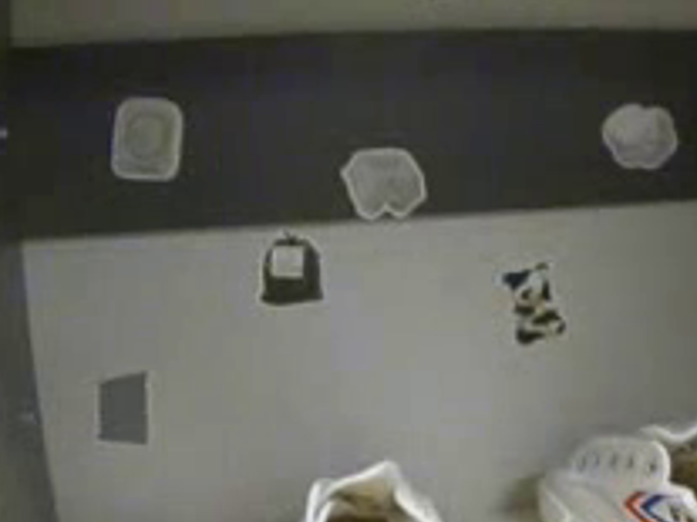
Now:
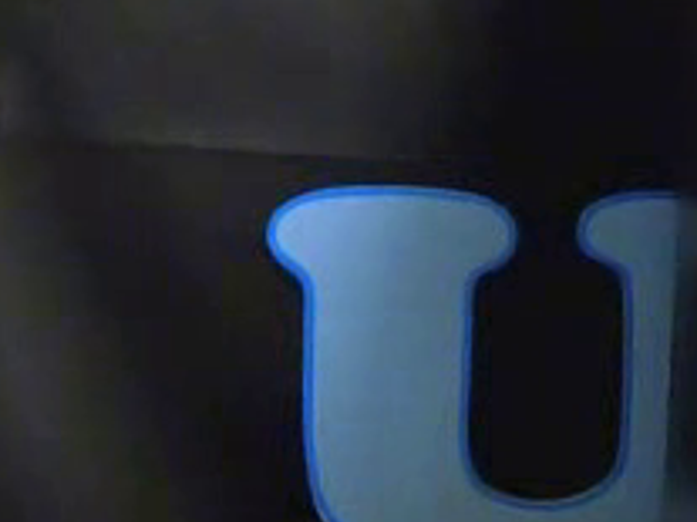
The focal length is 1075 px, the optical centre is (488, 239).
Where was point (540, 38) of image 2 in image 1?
out of view
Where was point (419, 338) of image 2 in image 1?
out of view
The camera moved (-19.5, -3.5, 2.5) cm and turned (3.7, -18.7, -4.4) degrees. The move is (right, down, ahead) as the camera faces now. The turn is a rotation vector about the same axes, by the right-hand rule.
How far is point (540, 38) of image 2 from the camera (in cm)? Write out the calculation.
Same point in image 1: out of view, so can't triangulate
Estimated depth ≈ 64.3 cm
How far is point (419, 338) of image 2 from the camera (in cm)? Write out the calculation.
Same point in image 1: out of view, so can't triangulate
Estimated depth ≈ 64.1 cm
